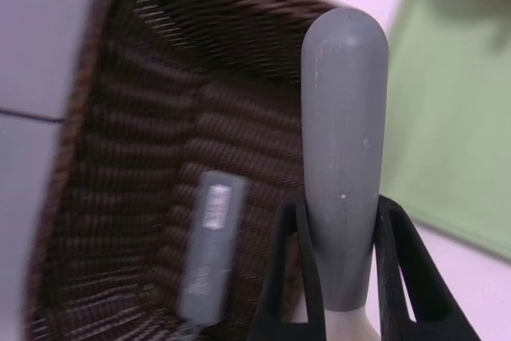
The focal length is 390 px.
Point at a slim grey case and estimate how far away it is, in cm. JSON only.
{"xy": [209, 248], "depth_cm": 31.7}
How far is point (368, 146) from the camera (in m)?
0.13
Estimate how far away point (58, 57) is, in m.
0.25
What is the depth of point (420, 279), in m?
0.11
